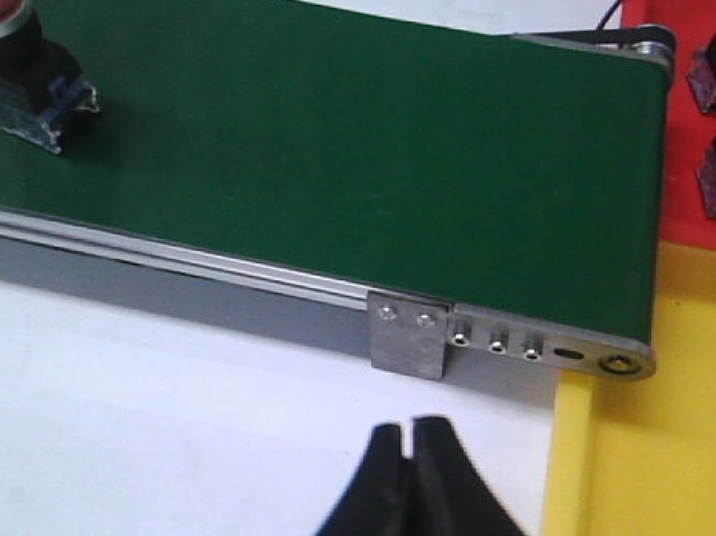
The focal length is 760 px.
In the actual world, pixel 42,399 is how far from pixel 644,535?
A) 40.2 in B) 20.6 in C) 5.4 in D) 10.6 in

D

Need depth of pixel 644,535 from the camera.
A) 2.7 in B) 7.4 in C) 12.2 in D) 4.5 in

C

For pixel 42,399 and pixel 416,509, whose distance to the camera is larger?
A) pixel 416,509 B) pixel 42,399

B

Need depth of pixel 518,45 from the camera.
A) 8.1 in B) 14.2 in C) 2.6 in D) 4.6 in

B

